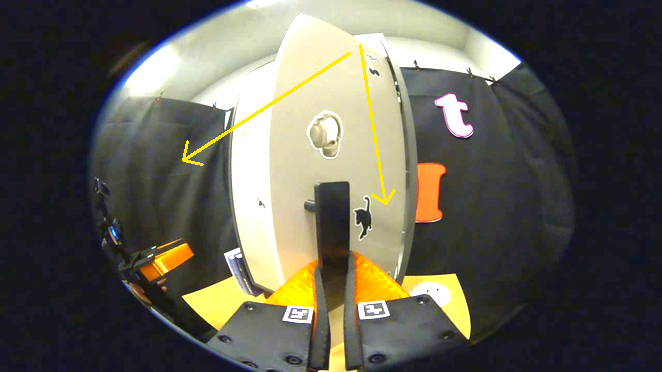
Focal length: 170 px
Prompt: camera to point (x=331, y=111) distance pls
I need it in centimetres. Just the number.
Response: 12.8

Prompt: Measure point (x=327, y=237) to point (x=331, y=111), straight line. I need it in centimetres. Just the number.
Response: 11.6

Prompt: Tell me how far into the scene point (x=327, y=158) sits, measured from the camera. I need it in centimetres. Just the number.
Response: 12.8

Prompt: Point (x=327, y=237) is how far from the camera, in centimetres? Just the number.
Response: 11.2

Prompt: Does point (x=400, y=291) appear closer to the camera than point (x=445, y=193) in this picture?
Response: Yes.

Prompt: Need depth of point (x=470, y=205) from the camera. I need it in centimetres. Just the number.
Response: 50.0

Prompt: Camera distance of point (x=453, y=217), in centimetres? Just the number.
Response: 53.2

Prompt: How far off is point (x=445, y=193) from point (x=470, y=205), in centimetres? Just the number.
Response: 14.1

